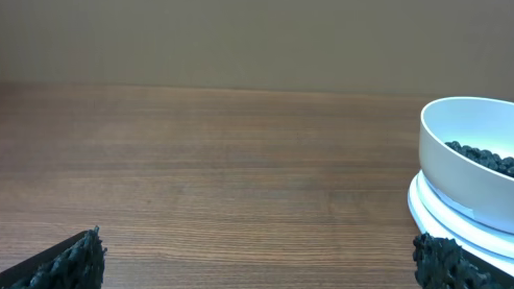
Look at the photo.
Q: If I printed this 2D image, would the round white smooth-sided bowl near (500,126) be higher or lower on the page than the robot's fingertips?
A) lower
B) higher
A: B
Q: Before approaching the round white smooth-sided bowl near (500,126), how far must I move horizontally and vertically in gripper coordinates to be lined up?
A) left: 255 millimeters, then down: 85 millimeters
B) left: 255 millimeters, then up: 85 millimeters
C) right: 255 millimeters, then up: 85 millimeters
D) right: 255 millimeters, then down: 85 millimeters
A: D
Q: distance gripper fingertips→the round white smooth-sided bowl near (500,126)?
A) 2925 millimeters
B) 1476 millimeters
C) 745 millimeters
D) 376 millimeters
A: D
